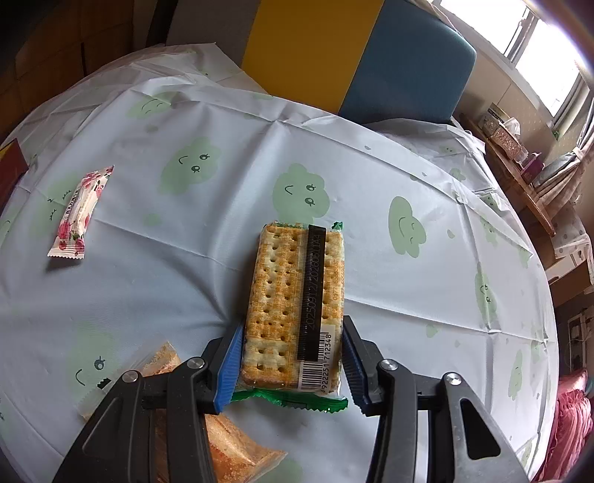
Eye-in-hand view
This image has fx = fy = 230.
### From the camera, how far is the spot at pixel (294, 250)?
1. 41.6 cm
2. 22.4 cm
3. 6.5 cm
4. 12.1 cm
4.

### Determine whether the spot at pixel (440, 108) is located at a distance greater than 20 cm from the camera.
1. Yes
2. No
1.

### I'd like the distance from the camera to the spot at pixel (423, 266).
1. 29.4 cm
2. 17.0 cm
2.

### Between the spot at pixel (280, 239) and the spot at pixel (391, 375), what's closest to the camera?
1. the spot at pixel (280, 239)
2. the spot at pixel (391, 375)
2.

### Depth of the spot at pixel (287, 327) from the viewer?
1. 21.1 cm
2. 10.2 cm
2.

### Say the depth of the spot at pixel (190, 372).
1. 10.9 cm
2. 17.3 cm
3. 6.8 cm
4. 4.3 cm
3.

